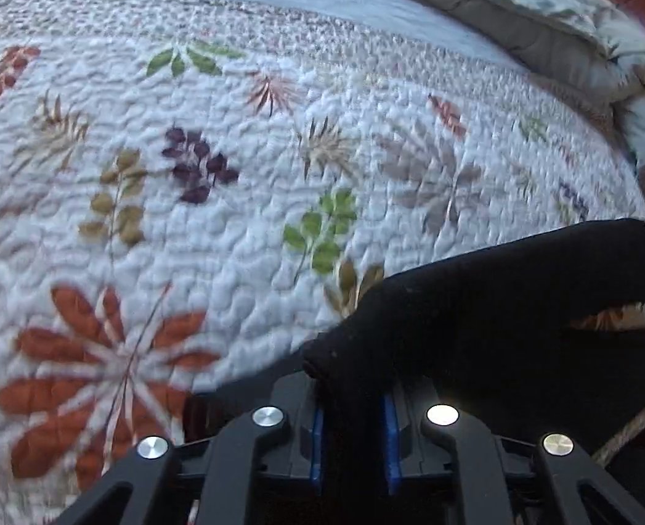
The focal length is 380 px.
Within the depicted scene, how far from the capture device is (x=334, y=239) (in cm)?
34.6

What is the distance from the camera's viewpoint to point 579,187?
595mm

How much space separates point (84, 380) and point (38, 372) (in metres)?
0.04

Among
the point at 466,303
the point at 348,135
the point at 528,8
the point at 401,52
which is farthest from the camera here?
the point at 528,8

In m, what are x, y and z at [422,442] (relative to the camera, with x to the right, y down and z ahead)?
(0.022, 0.041, 0.077)

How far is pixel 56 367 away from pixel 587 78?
45.60 inches

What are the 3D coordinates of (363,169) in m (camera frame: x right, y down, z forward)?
(0.044, -0.099, 0.397)

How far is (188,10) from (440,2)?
661 millimetres

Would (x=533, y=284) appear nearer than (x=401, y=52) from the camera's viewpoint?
Yes

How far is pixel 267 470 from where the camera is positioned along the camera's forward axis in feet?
0.23

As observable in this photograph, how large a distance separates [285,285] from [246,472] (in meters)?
0.24

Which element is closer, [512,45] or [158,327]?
[158,327]

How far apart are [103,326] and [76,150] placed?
164 mm

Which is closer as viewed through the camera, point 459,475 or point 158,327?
point 459,475

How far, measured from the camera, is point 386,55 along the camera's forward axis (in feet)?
1.82

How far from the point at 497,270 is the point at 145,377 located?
0.736 ft

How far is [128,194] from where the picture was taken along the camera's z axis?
281 millimetres

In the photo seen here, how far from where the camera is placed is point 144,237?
27.2cm

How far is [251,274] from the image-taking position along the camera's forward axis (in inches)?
11.74

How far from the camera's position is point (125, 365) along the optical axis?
0.745 feet

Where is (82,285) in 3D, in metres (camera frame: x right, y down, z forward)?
(-0.175, 0.018, 0.236)

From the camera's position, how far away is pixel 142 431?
0.702 feet

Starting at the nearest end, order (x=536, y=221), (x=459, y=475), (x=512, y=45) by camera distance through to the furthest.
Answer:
(x=459, y=475) < (x=536, y=221) < (x=512, y=45)
